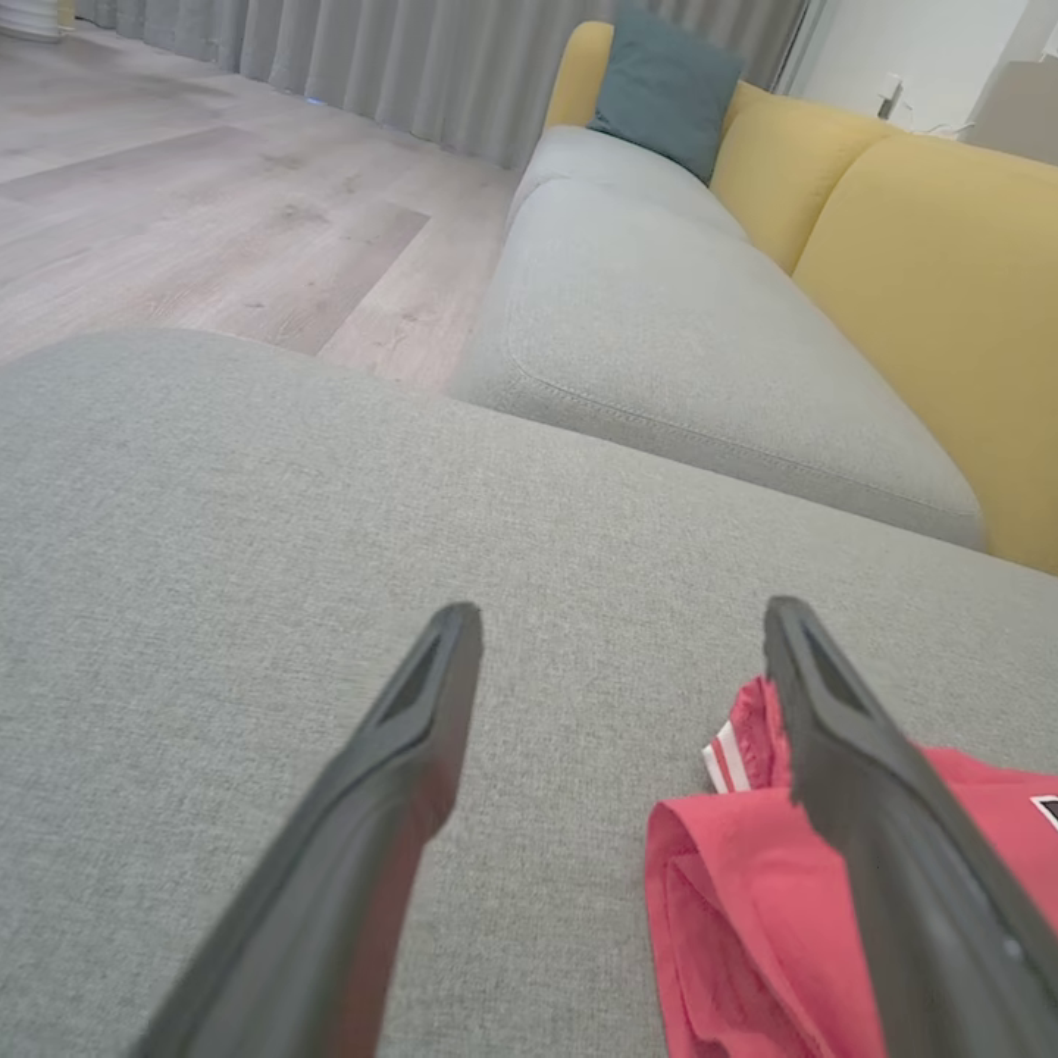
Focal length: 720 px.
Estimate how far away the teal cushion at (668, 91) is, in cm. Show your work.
True size: about 42.4 cm
Edges: (608, 64), (722, 117)
Size in the image = sqrt((722 - 608)^2 + (117 - 64)^2) = 126 px
Depth = focal length * true size / size in the image = 720 * 42.4 / 126 = 242.3 cm
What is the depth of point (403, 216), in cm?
211.8
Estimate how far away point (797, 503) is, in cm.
50.7
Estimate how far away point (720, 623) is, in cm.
33.7
